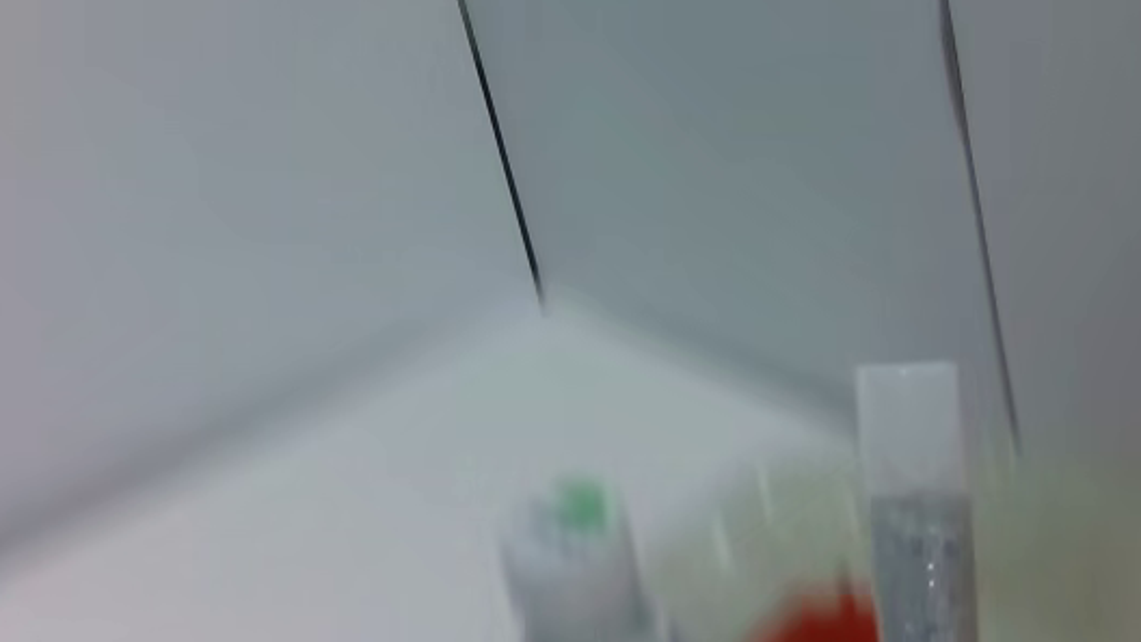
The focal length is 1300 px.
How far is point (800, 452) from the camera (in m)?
0.551
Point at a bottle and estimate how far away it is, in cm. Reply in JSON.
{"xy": [573, 571], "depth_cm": 30.5}
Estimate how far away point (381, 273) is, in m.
0.859
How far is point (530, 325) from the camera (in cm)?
85.1
